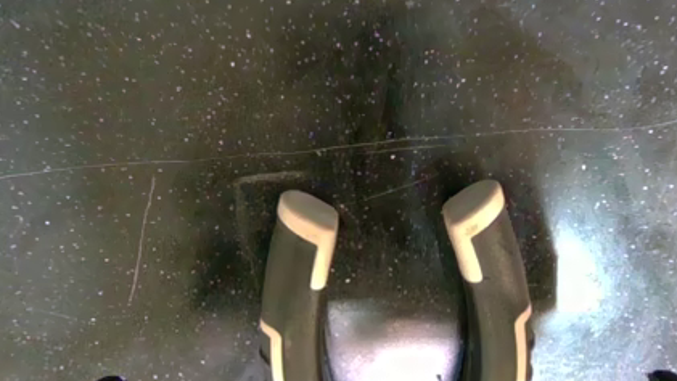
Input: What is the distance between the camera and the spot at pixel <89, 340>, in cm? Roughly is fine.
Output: 12
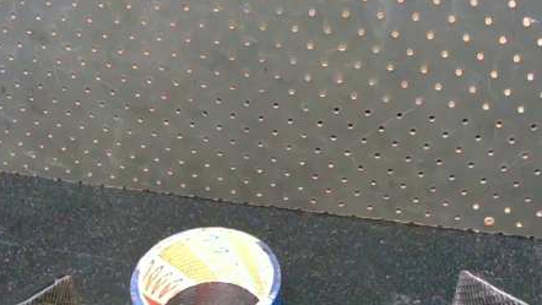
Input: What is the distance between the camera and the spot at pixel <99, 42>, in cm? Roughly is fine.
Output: 36
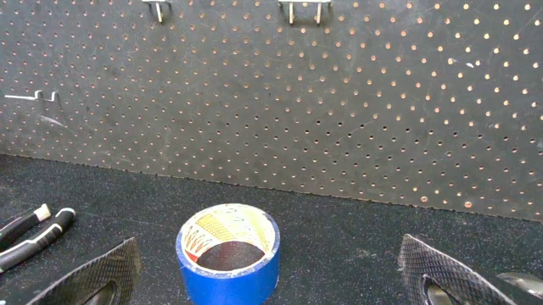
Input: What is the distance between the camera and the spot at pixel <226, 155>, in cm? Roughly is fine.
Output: 39
